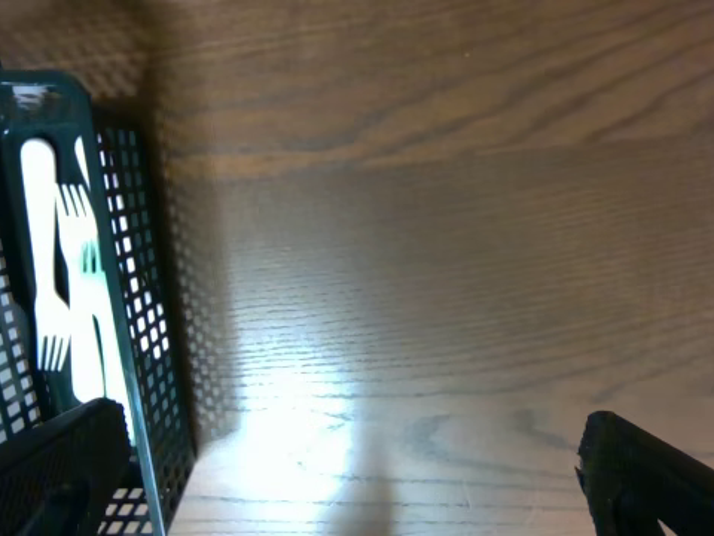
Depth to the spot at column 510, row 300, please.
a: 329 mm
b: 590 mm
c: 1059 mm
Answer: a
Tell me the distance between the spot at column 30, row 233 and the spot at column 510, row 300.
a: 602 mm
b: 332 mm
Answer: b
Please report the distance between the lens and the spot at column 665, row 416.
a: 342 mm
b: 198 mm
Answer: a
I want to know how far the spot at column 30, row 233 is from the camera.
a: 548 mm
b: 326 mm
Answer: b
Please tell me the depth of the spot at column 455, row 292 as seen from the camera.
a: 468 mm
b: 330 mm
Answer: b
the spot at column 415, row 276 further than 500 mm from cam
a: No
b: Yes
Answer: a
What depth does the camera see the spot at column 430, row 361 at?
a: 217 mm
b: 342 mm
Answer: b
